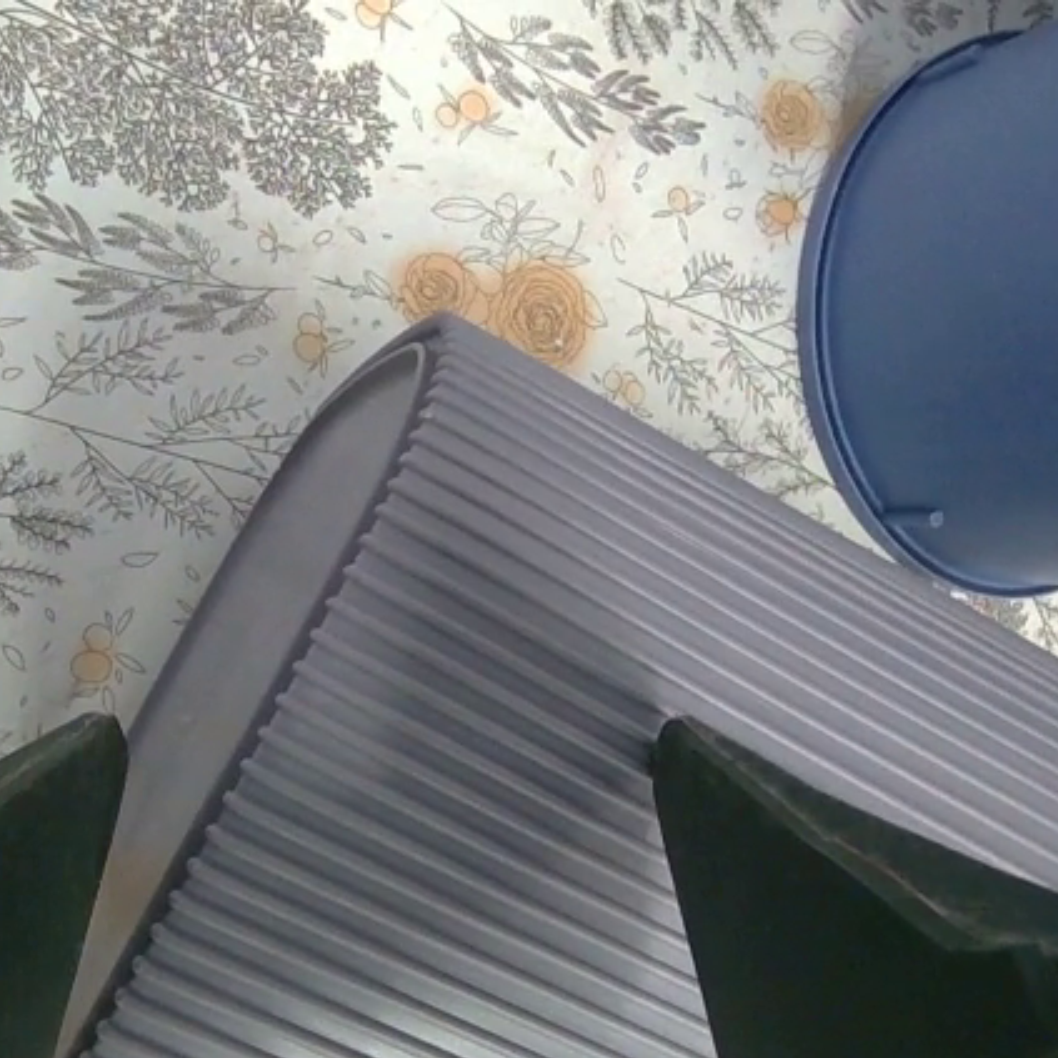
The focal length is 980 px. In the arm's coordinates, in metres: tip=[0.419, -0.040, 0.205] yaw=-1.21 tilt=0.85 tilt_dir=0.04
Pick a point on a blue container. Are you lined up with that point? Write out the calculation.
Blue container: at (999, 298)
Spot straight below the gripper: (367, 725)
Gap right in the picture ≈ 0.256 m
Gap up in the picture ≈ 0.113 m
Picture right, in the arm's axes = (cos(yaw), sin(yaw)) = (cos(-1.21), sin(-1.21)) = (0.353, -0.936)
Picture up, in the arm's axes = (-sin(yaw), cos(yaw)) = (0.936, 0.353)
Move = gap right × picture right + gap up × picture up = 0.256 × (0.353, -0.936) + 0.113 × (0.936, 0.353) = (0.196, -0.200) m
New position = tip + move = (0.419, -0.040) + (0.196, -0.200) = (0.615, -0.240) m
Distance to move = √(0.196² + (-0.200)²) = 0.280 m
Lined up (within 0.02 m)? 0.280 ≥ 0.02, so no
